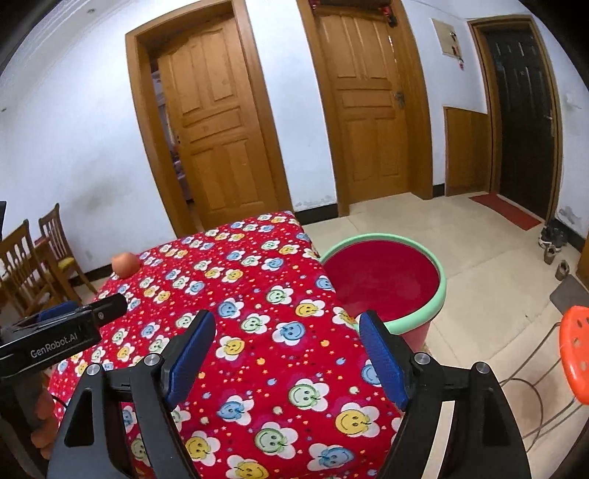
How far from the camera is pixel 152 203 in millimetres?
1531

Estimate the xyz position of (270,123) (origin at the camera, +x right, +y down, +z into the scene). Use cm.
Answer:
(-13.1, -88.1, 137.9)

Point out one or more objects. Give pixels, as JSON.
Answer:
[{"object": "orange stool", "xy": [576, 354]}]

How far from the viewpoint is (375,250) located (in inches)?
17.58

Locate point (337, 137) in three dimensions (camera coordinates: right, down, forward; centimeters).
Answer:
(35.3, -84.0, 148.6)

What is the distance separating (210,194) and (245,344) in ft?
6.16

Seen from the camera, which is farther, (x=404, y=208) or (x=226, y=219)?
(x=226, y=219)

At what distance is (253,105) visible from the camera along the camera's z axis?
1452 millimetres

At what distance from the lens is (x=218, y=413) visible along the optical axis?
0.571ft

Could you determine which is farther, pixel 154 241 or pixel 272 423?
pixel 154 241

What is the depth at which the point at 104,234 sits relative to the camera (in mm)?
1567

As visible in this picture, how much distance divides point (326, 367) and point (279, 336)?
0.07 m

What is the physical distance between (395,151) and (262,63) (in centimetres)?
139.0

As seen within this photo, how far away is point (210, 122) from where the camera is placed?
1556mm

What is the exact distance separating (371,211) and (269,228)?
1487 mm

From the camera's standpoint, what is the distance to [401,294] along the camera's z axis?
459mm

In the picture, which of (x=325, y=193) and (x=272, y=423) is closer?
(x=272, y=423)

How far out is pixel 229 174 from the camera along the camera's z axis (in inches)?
70.45
